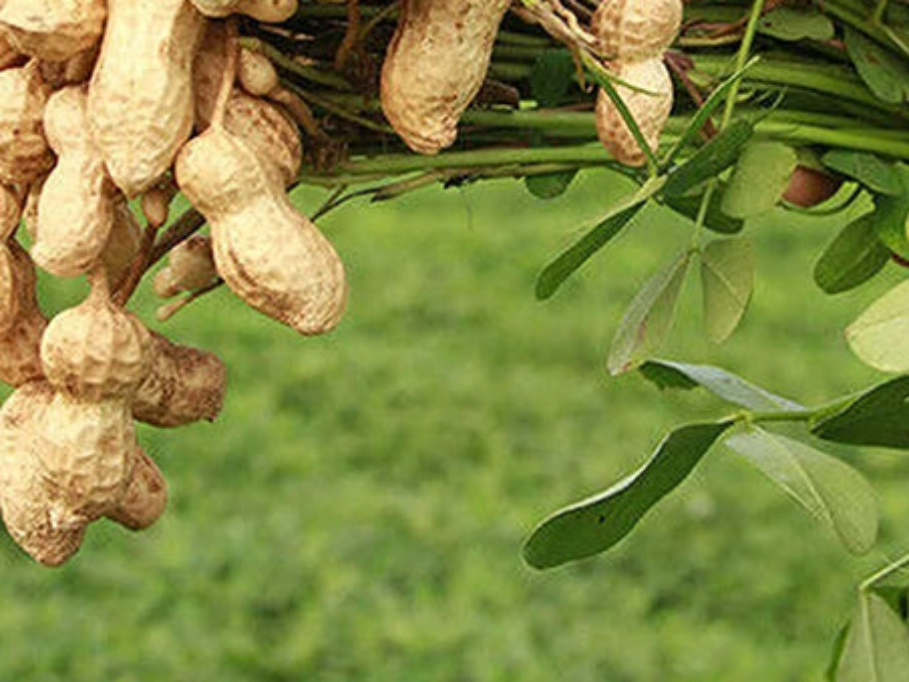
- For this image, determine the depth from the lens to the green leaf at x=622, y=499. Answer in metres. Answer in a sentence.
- In camera coordinates, the green leaf at x=622, y=499 has a depth of 0.529 m.
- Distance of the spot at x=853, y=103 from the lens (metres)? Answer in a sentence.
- The spot at x=853, y=103 lies at roughly 0.554 m from the camera.
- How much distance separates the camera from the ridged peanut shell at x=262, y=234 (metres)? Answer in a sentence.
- Relative to the camera, the ridged peanut shell at x=262, y=234 sits at a depth of 0.499 m.
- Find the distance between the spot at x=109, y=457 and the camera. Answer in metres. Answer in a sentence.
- The camera's distance to the spot at x=109, y=457 comes out to 0.516 m.
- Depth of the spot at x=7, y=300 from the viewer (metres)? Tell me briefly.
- The spot at x=7, y=300 is at a depth of 0.521 m.
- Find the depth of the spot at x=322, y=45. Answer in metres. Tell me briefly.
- The spot at x=322, y=45 sits 0.531 m from the camera.
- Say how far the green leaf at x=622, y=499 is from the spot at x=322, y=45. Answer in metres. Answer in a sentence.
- The segment joining the green leaf at x=622, y=499 and the spot at x=322, y=45 has a length of 0.088 m.
